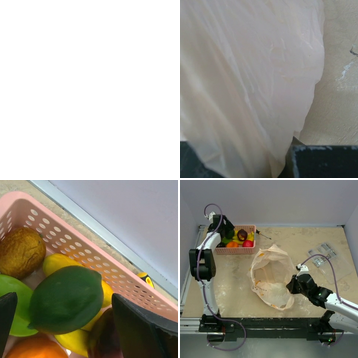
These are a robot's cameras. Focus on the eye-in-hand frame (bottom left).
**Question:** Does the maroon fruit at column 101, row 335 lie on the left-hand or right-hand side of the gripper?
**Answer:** right

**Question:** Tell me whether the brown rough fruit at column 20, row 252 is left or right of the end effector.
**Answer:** left

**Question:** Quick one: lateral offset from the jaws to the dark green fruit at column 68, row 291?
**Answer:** 0.004 meters to the right

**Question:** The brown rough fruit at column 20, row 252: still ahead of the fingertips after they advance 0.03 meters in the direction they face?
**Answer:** yes

